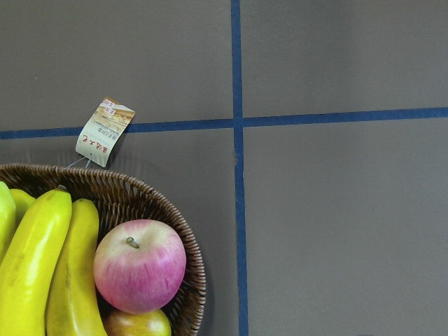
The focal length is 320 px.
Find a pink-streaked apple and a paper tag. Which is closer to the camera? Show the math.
Pink-streaked apple: pixel (140, 264), depth ≈ 27.2 cm
Paper tag: pixel (105, 131), depth ≈ 36.3 cm
Depths: 27.2 < 36.3
Closer to the camera: pink-streaked apple
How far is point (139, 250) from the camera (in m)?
0.281
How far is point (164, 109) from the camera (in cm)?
36.4
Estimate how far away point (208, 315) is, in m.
0.350
